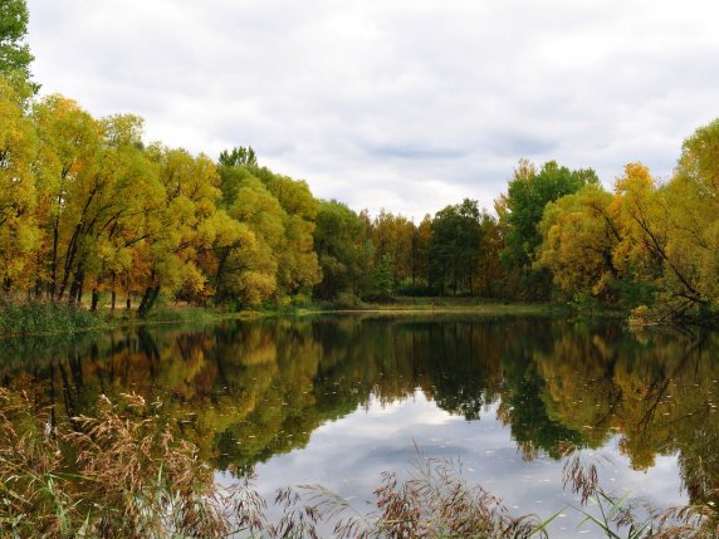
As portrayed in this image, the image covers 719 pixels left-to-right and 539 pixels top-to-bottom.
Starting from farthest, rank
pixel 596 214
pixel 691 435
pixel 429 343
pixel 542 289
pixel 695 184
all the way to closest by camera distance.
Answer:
pixel 542 289, pixel 596 214, pixel 695 184, pixel 429 343, pixel 691 435

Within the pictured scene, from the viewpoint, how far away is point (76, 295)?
4168 cm

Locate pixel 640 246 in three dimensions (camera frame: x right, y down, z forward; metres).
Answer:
(18.60, -1.49, 43.54)

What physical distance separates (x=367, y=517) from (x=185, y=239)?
1599 inches

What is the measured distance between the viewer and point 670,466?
343 inches

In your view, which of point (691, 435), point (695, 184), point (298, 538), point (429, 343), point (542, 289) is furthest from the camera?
point (542, 289)

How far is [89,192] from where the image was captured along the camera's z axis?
38296 mm

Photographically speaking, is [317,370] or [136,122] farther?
[136,122]

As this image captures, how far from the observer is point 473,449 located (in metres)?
10.3

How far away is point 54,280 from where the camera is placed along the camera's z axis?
3809 centimetres

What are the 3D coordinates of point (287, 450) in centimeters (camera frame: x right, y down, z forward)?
(-108, 275, 1056)

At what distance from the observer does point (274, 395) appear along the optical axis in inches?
632

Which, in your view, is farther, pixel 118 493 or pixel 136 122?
pixel 136 122

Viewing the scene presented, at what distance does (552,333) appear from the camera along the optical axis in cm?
3647

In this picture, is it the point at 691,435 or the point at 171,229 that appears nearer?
the point at 691,435

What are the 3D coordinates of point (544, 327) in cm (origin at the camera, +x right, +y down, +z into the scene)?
(1191, 372, 4283)

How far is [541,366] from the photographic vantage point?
830 inches

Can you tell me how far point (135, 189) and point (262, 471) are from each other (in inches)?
1278

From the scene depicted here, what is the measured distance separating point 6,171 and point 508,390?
23347 mm

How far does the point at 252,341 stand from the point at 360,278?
140ft

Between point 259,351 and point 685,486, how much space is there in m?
21.0

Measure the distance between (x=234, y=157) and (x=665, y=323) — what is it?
2137 inches

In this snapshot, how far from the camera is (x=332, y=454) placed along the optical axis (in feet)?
33.7
